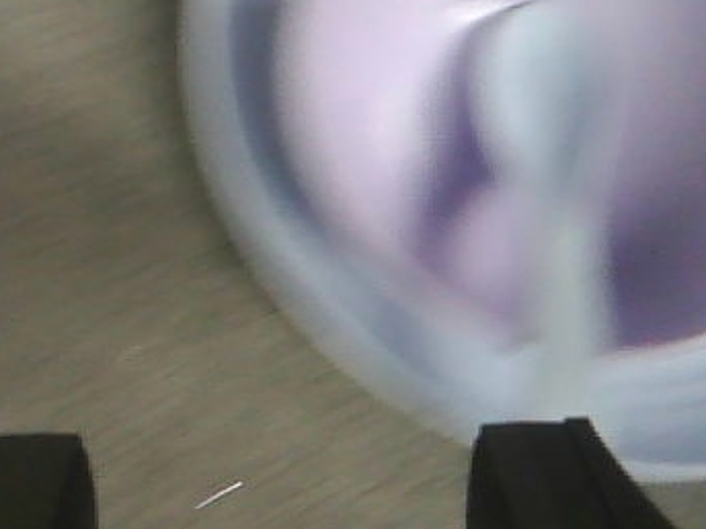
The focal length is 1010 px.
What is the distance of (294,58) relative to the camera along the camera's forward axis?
0.262m

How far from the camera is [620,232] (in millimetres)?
291

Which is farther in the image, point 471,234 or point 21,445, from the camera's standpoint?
point 471,234

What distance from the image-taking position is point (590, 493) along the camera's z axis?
0.321 feet

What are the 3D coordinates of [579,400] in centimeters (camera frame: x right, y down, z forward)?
(6.0, 3.6, 27.8)

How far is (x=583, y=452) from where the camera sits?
0.104m

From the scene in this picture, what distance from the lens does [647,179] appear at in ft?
0.956

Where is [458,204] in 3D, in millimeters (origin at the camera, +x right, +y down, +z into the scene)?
(30, -17, 289)

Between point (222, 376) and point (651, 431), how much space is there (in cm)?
11.7

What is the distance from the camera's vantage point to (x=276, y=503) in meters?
0.287

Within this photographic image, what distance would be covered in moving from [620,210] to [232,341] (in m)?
0.116

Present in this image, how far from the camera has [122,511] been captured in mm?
283

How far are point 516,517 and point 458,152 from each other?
0.206 metres

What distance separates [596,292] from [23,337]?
162 millimetres

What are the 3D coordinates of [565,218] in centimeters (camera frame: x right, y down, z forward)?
(6.0, -1.3, 29.2)

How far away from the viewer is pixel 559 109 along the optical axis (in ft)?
0.991

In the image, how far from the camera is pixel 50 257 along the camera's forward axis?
0.290 meters

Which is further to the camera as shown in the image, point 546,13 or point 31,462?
point 546,13

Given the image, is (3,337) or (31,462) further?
(3,337)

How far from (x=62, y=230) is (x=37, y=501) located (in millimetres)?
207

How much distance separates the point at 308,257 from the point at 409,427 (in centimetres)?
6.0
